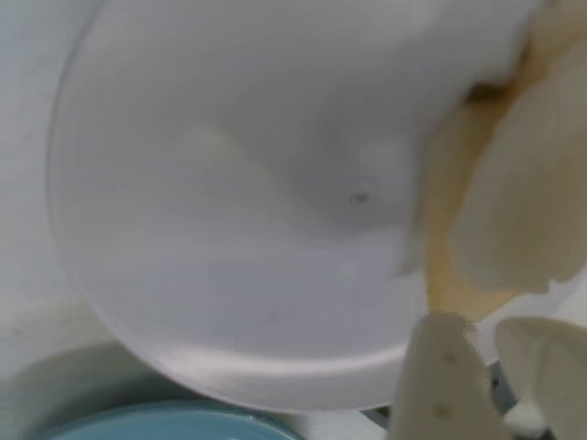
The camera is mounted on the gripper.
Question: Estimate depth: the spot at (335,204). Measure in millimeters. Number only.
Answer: 183

